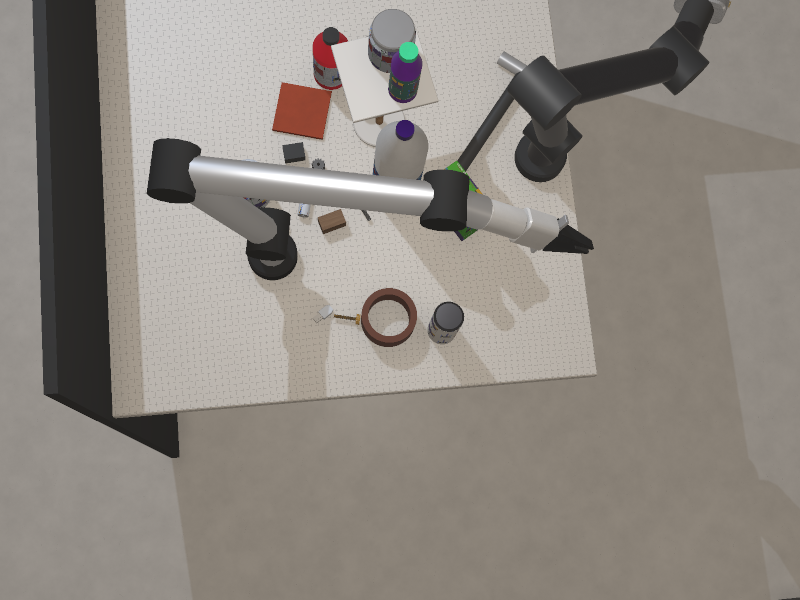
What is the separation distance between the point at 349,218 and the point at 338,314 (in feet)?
0.601

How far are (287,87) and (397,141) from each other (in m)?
0.395

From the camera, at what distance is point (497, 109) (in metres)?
2.101

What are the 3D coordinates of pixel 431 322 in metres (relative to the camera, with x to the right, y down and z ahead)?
(0.055, 0.039, 1.942)

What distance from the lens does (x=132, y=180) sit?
2.056 metres

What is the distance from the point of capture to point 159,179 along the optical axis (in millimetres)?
1559

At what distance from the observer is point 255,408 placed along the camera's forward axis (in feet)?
9.357

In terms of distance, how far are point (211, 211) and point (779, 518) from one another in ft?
6.131

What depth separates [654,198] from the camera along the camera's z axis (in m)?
3.035

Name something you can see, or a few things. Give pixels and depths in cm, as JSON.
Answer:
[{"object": "jar", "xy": [389, 37], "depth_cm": 179.4}]

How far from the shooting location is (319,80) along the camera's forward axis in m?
2.093

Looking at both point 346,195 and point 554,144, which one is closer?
point 346,195

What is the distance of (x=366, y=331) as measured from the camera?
198.1 centimetres

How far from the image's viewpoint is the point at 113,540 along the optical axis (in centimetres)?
276.3

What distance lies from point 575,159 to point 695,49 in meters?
1.310

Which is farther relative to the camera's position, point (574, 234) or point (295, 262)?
point (295, 262)

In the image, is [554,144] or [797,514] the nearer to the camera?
[554,144]

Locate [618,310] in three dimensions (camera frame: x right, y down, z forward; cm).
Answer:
(58.2, 2.8, 296.3)
